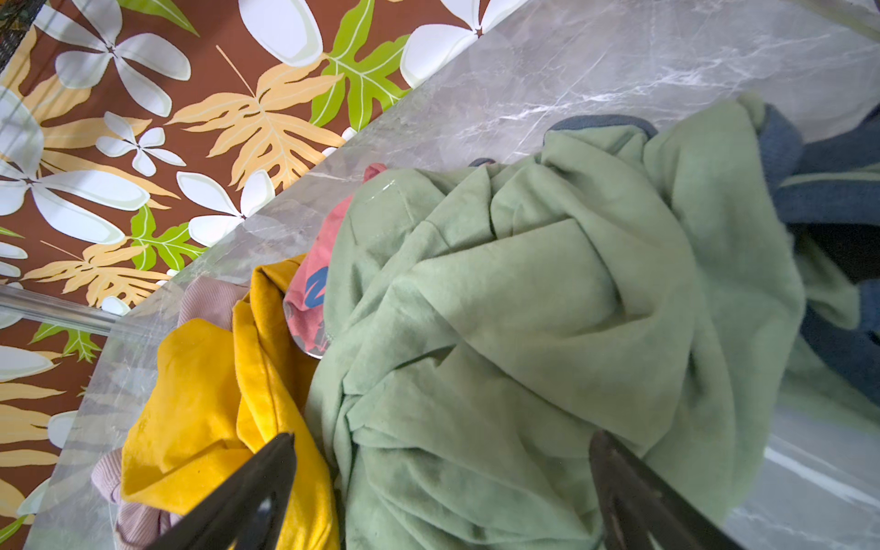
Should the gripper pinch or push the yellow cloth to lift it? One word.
Pinch
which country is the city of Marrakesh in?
Morocco
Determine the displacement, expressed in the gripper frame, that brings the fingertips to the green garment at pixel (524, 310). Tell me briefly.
Head 37 mm to the right, 17 mm up and 47 mm forward.
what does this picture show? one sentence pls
A robot gripper's view of several crumpled pieces of clothing or cloth lying on a grey marble-look surface.
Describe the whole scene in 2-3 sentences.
A pile of crumpled fabric sits on a shiny grey marbled surface, with a big pale green piece in the middle and yellow, pink and dark blue fabric around it. A brown material printed with white flowers and leaves is visible at the upper left. Two dark, blurry gripper fingers poke in from the bottom edge.
